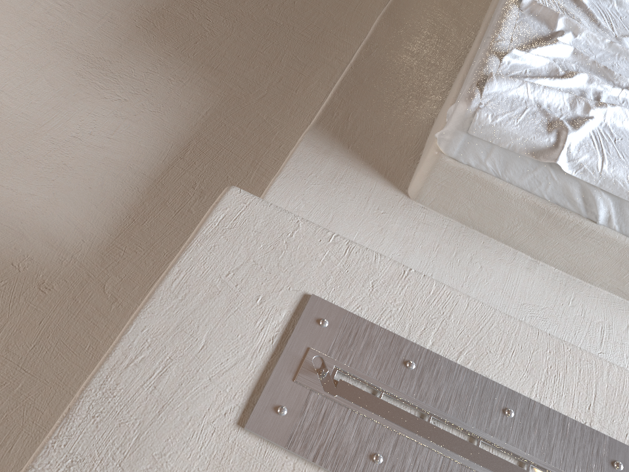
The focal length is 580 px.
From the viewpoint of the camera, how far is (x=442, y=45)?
7.73ft

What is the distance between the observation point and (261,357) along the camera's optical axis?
110 centimetres

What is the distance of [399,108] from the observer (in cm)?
211

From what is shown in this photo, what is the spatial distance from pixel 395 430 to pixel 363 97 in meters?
1.35

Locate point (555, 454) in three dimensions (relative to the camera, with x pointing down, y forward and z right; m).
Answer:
(0.41, 1.09, 0.45)

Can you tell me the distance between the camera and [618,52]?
178cm

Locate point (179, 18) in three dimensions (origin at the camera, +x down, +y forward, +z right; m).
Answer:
(-0.92, 2.46, -0.57)

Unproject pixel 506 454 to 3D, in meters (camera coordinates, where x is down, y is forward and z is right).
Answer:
(0.41, 1.08, 0.36)

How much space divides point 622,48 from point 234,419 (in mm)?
1581

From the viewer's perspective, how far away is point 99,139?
2.04 metres

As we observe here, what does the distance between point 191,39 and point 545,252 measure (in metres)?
1.61

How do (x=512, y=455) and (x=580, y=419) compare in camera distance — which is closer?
(x=512, y=455)

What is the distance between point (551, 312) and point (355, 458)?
97 centimetres

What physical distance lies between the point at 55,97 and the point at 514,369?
1797mm

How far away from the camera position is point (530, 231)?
5.72ft

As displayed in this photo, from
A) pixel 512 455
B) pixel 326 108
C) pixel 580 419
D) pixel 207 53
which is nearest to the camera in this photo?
pixel 512 455

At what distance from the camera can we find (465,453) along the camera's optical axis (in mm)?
1058

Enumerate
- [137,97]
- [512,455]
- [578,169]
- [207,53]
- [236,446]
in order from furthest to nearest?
[207,53]
[137,97]
[578,169]
[512,455]
[236,446]

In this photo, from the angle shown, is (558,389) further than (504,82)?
No

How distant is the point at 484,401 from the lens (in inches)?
44.2

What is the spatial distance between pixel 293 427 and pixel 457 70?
1706 millimetres

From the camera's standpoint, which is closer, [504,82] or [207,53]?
[504,82]

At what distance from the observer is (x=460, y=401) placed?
1113 millimetres
